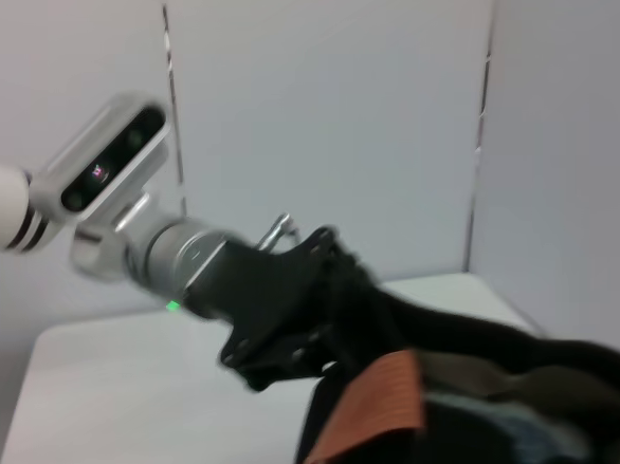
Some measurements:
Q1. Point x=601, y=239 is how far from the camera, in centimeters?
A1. 65.6cm.

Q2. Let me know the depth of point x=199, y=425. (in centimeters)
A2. 63.2cm.

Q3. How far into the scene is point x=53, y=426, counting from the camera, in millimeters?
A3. 637mm.

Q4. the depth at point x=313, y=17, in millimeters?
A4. 765mm.

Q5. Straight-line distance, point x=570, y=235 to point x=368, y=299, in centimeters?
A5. 47.9cm.

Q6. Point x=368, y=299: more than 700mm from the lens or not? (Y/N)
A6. N.

